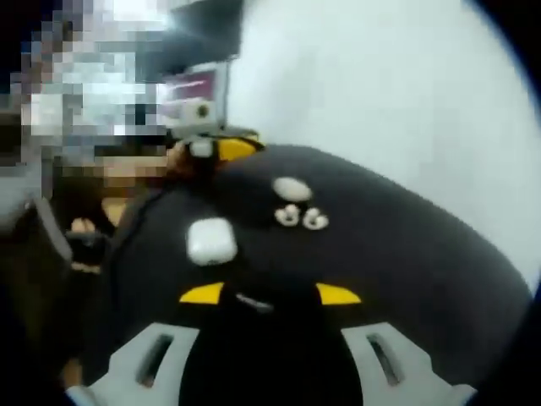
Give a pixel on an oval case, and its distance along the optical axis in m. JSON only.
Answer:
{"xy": [292, 189], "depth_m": 0.273}

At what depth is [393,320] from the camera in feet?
0.33

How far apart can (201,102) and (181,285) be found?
276 mm

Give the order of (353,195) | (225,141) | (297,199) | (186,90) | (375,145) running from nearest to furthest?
(225,141)
(297,199)
(353,195)
(375,145)
(186,90)

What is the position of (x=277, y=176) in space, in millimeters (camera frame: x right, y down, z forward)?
(13, -59, 389)

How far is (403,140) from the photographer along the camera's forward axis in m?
0.42

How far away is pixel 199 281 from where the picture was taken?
5.31 inches

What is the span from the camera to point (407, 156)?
422 millimetres

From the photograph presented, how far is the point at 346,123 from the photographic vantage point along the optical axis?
2.016 feet

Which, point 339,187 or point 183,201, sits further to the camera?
point 339,187

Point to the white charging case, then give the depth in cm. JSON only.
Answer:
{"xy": [210, 241], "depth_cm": 15.7}

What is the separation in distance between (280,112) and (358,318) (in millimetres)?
1126

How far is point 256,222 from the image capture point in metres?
0.23

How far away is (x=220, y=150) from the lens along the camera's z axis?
0.760 feet

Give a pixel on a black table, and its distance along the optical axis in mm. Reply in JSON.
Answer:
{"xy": [406, 254], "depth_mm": 178}

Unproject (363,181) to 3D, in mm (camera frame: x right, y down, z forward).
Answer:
(239, -58, 424)

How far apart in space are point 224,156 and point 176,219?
107mm

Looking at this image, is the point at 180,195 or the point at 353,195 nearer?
the point at 180,195

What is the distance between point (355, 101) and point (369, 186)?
37.9 centimetres

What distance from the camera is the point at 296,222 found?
0.22m
